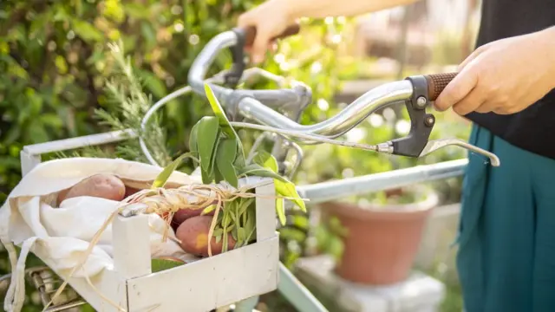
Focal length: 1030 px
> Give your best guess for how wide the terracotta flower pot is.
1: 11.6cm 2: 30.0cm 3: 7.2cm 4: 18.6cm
2
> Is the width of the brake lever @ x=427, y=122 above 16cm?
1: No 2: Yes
1
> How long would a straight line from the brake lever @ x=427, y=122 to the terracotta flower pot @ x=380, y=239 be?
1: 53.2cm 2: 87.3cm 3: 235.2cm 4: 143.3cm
4
